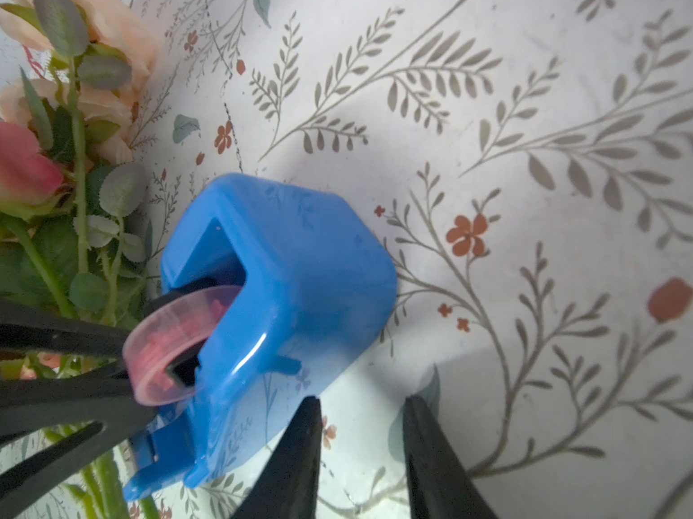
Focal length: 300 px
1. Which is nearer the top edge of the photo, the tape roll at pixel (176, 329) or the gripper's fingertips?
the tape roll at pixel (176, 329)
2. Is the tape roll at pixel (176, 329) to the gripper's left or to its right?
left
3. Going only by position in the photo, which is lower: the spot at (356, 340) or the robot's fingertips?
the robot's fingertips
